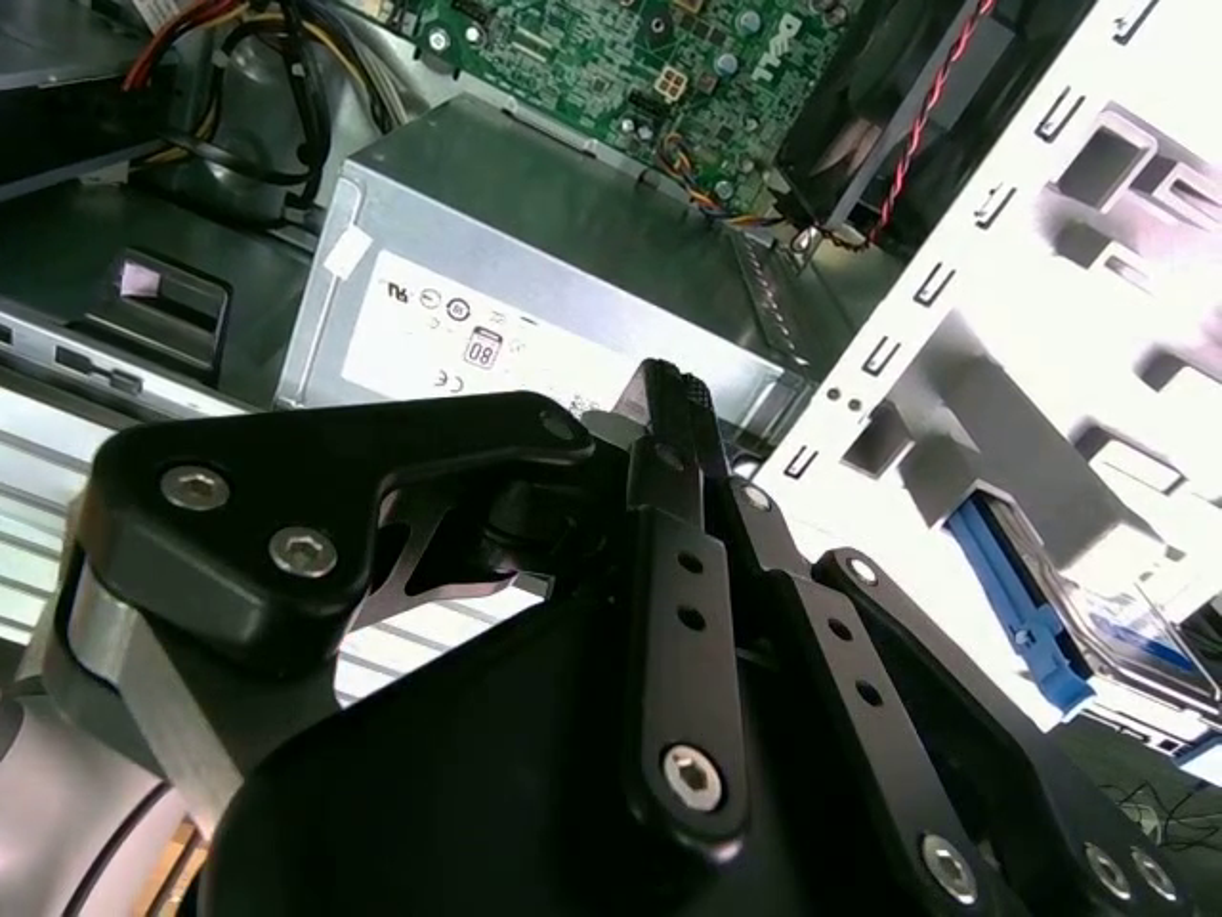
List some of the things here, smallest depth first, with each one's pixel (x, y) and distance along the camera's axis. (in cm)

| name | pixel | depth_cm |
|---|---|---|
| silver power supply unit | [468, 249] | 20.2 |
| black computer fan | [839, 161] | 20.5 |
| black cable bundle | [159, 44] | 26.1 |
| green circuit board | [732, 79] | 30.2 |

